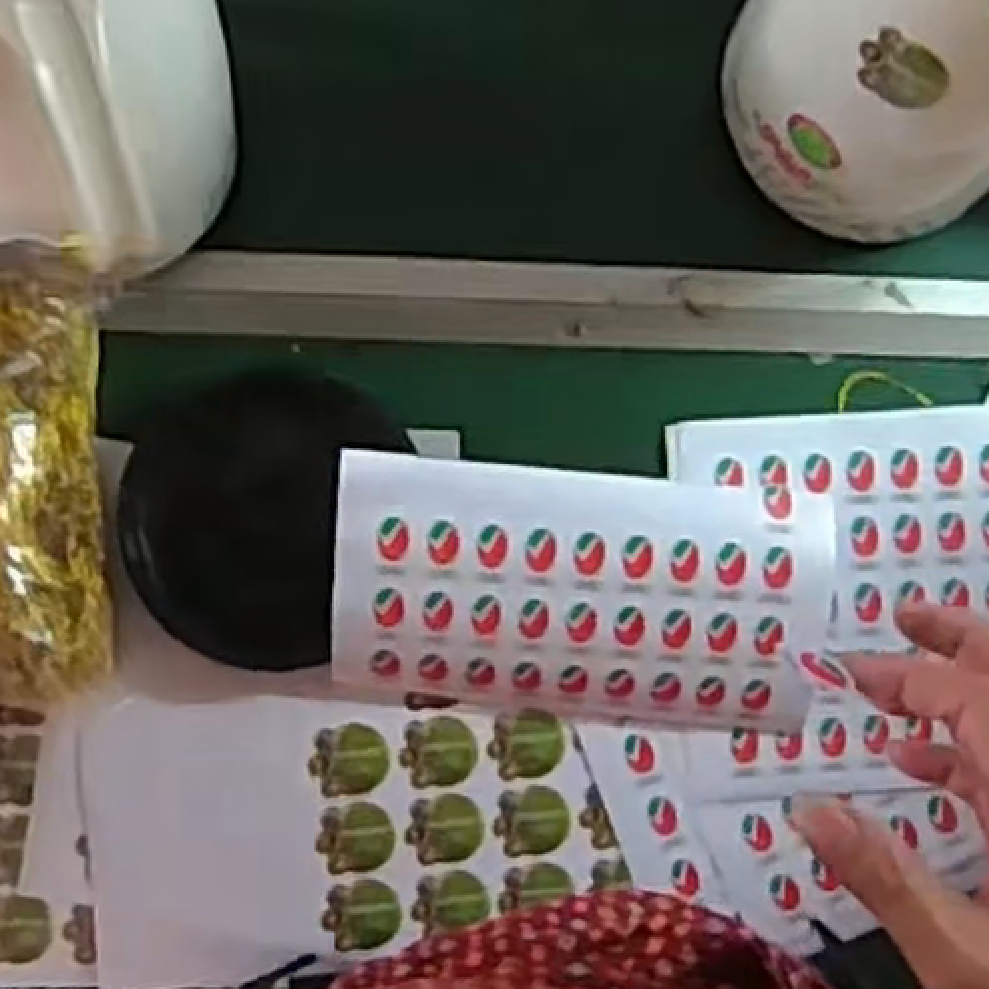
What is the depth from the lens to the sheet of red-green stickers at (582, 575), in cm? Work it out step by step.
Opposite edges: (332, 566), (829, 615)
True span parallel to the image plane ≈ 23.2 cm
Span in pixels = √((829 - 332)² + (615 - 566)²) = 499 px
Focal length ≈ 1390 px
Depth = focal length × true span / span in pixels = 1390 × 23.2 / 499 = 64.6 cm
